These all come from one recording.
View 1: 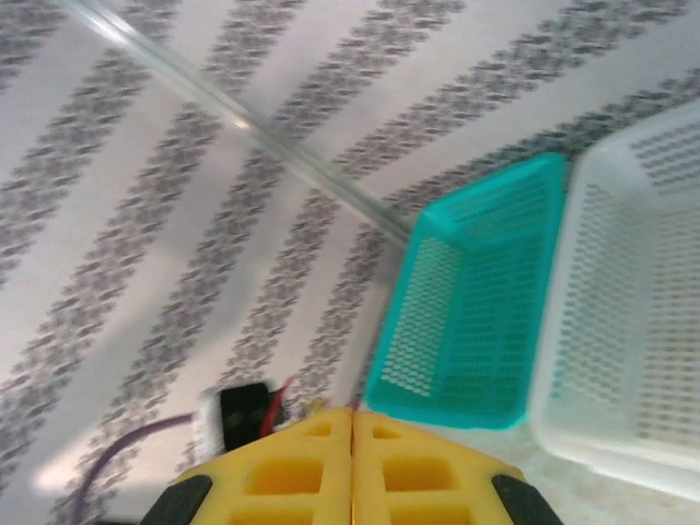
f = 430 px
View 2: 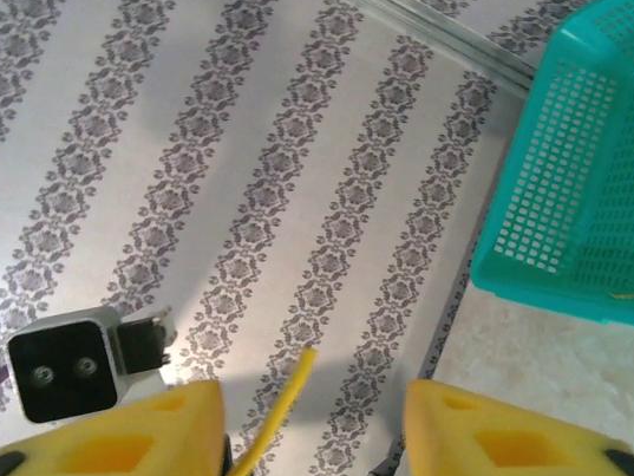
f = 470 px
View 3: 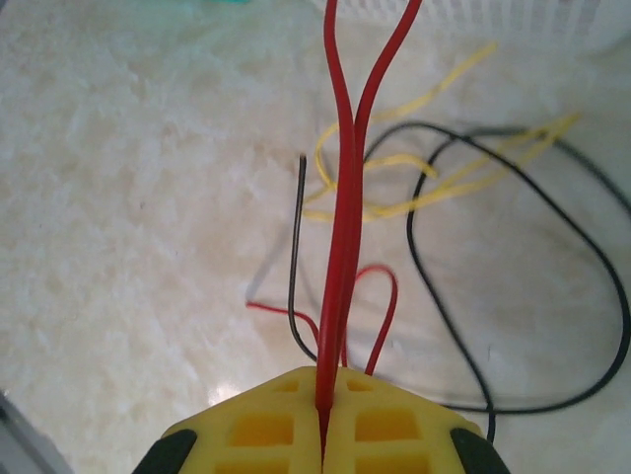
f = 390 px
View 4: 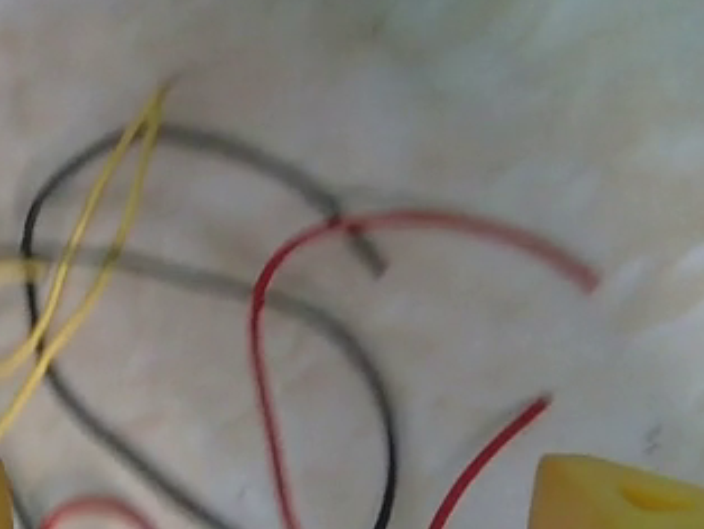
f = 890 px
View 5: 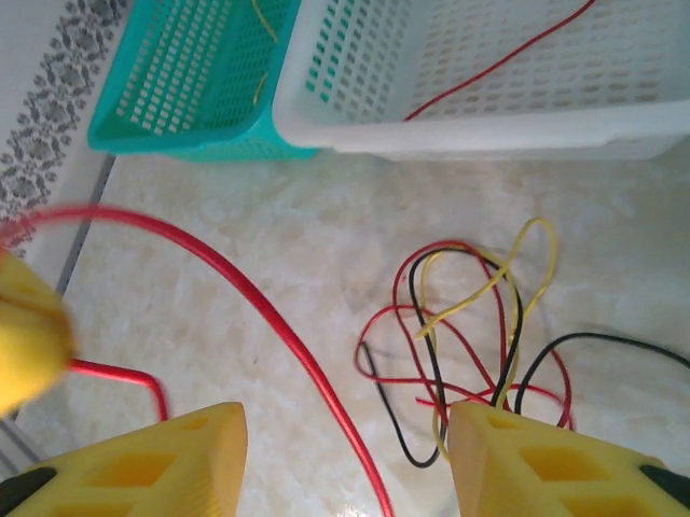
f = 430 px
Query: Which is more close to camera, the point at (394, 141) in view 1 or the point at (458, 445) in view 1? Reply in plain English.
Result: Between the point at (458, 445) in view 1 and the point at (394, 141) in view 1, the nearer to the camera turns out to be the point at (458, 445) in view 1.
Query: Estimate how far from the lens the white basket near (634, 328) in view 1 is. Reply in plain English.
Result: Seen from the camera, the white basket near (634, 328) in view 1 lies at a depth of 438 millimeters.
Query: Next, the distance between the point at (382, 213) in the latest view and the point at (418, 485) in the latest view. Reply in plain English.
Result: The actual distance between the point at (382, 213) in the latest view and the point at (418, 485) in the latest view is close to 199 millimeters.
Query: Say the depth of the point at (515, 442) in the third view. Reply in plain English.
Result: The point at (515, 442) in the third view lies at roughly 192 millimeters from the camera.
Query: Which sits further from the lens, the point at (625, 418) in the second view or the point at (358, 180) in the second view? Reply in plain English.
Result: Of the point at (358, 180) in the second view and the point at (625, 418) in the second view, the more remote from the camera is the point at (358, 180) in the second view.
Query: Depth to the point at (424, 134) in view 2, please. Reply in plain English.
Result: Looking through the camera, the point at (424, 134) in view 2 is about 783 millimeters away.
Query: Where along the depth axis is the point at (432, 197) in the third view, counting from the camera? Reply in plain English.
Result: From where the picture was taken, the point at (432, 197) in the third view is about 235 millimeters away.
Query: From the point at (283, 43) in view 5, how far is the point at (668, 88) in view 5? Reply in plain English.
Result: The distance separating the point at (283, 43) in view 5 and the point at (668, 88) in view 5 is roughly 249 millimeters.
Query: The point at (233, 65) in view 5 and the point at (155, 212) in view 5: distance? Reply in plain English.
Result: The Euclidean distance from the point at (233, 65) in view 5 to the point at (155, 212) in view 5 measures 203 millimeters.
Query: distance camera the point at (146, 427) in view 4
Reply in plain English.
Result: The estimated depth of the point at (146, 427) in view 4 from the camera is 295 millimeters.
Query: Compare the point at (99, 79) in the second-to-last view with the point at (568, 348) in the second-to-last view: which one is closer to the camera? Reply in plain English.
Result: Checking the point at (99, 79) in the second-to-last view against the point at (568, 348) in the second-to-last view, the one with less depth is the point at (568, 348) in the second-to-last view.
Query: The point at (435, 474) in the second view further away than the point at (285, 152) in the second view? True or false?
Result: false
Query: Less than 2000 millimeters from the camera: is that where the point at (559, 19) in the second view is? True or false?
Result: true
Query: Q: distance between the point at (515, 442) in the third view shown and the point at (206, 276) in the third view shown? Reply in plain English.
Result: The point at (206, 276) in the third view shown lies at a distance from the point at (515, 442) in the third view shown of about 213 millimeters.
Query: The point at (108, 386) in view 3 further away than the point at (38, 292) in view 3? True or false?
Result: false
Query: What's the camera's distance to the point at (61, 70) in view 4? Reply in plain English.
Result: The distance from the camera to the point at (61, 70) in view 4 is 305 millimeters.
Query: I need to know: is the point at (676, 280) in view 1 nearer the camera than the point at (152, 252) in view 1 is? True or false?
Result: true
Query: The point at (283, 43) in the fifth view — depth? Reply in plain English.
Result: Relative to the camera, the point at (283, 43) in the fifth view sits at a depth of 300 millimeters.
